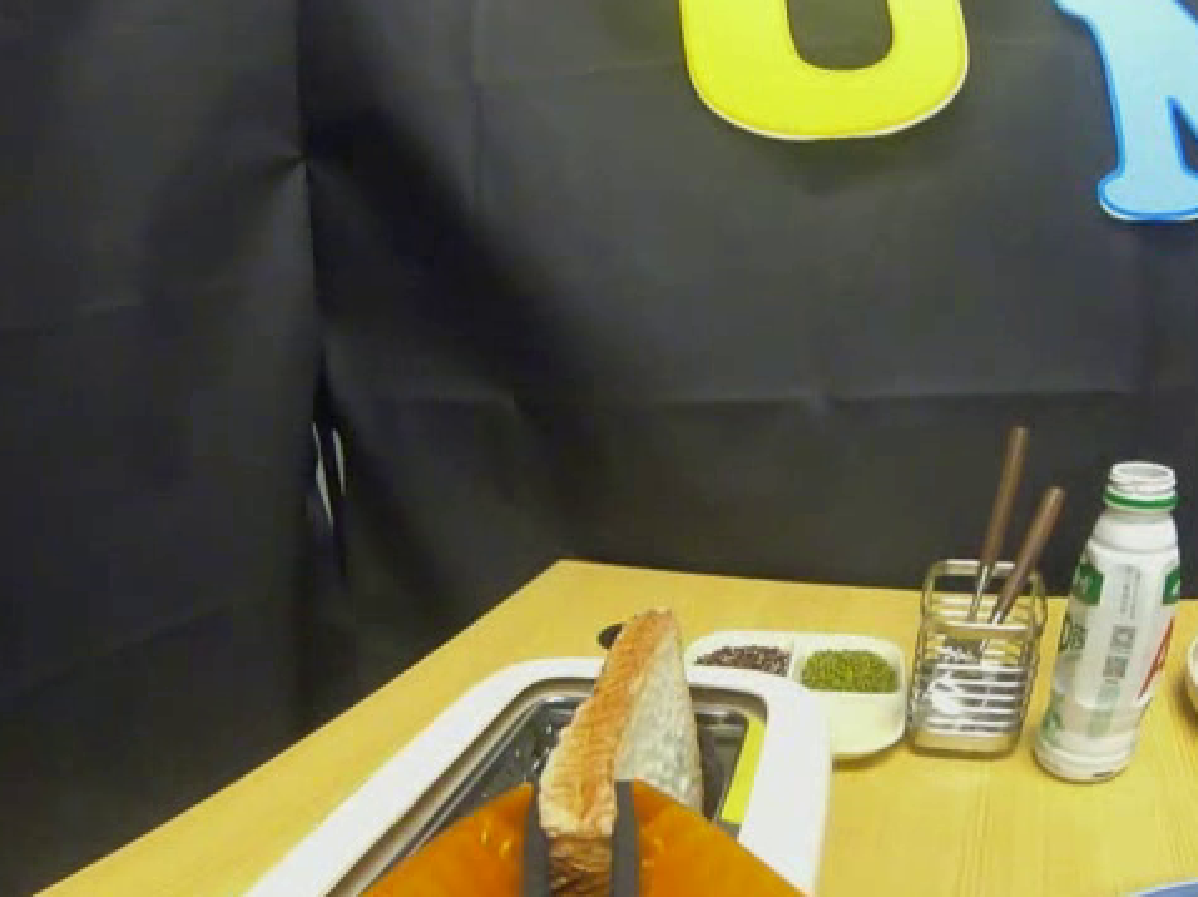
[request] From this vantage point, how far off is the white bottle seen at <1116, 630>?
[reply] 353 millimeters
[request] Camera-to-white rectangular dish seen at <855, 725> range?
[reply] 464 millimeters
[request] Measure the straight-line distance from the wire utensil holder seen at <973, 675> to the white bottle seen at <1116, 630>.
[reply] 107 millimeters
